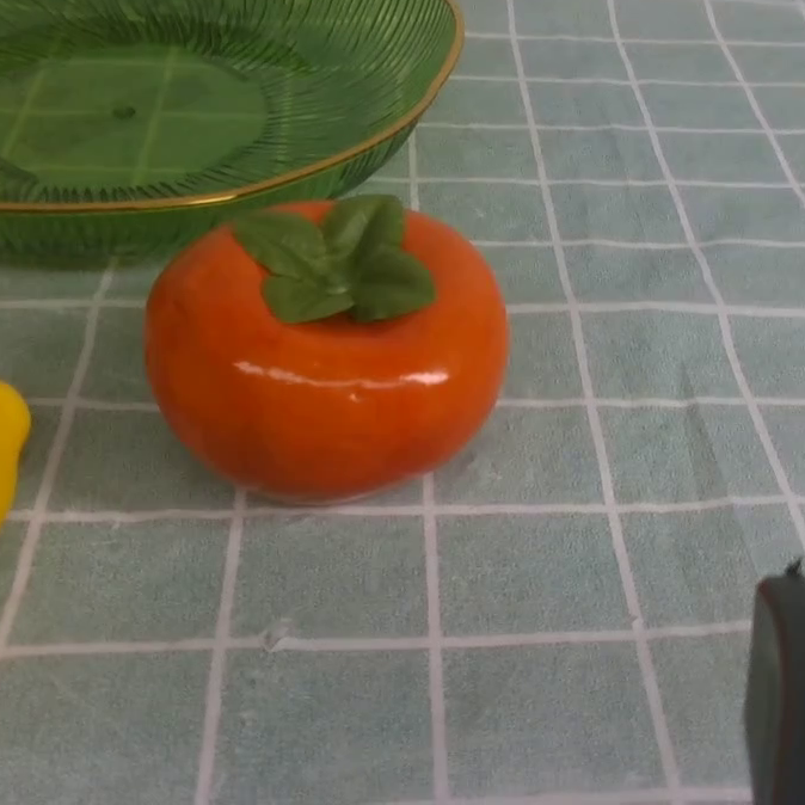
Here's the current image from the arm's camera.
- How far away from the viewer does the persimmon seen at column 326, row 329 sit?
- Around 24.5 cm.
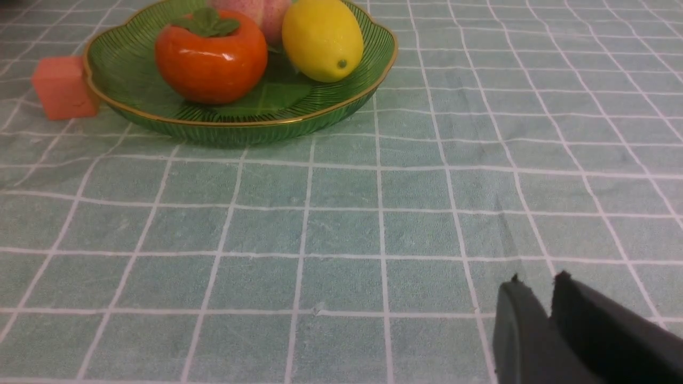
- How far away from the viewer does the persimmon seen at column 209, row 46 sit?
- Around 35.8 cm.
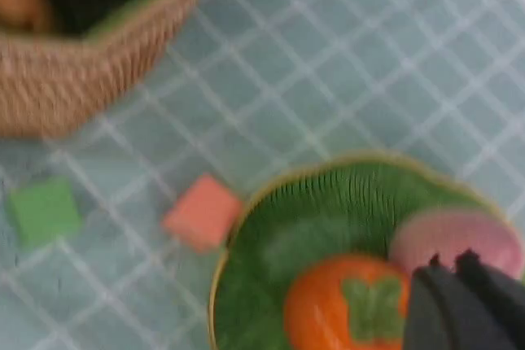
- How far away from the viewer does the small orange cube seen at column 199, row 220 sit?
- Around 45.6 cm.
